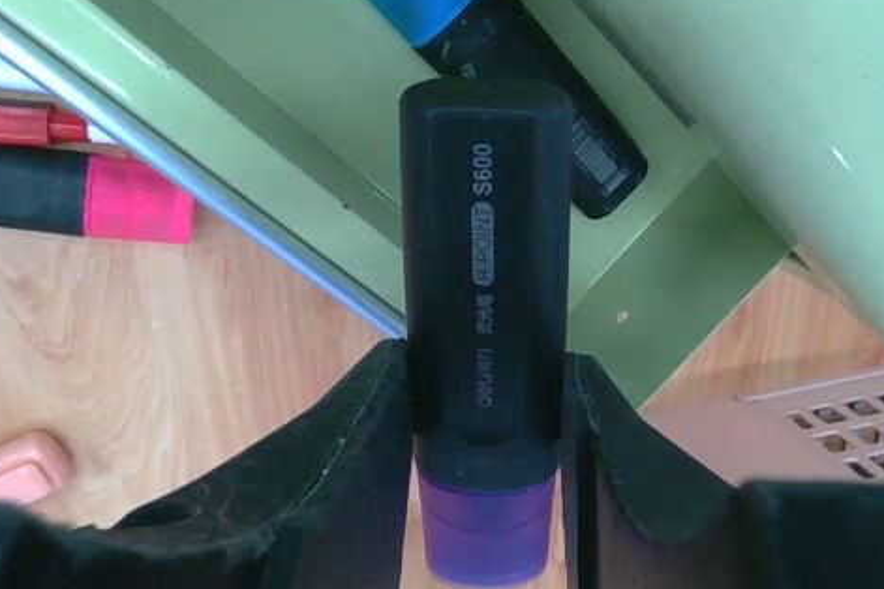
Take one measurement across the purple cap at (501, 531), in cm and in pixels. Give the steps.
True size ≈ 2.3 cm
Endpoints: (424, 530), (548, 532)
Apparent size = √((548 − 424)² + (532 − 530)²) = 124 px
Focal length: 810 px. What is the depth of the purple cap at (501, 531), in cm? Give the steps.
Distance = focal length × true size / apparent size = 810 × 2.3 / 124 = 15.0 cm
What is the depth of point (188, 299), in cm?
29.1
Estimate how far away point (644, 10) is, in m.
0.124
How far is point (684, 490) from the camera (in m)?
0.081
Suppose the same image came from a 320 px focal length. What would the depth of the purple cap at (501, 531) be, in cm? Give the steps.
Distance = focal length × true size / apparent size = 320 × 2.3 / 124 = 5.9 cm
